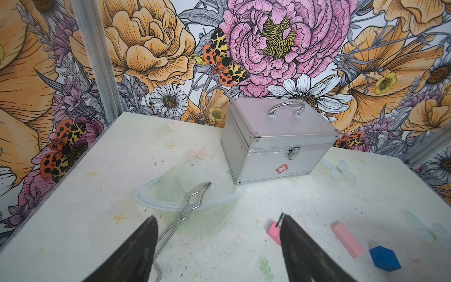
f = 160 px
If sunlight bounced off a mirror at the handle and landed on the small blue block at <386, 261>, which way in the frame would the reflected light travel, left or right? right
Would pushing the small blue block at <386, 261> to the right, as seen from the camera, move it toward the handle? no
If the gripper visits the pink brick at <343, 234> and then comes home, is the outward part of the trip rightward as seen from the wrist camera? yes
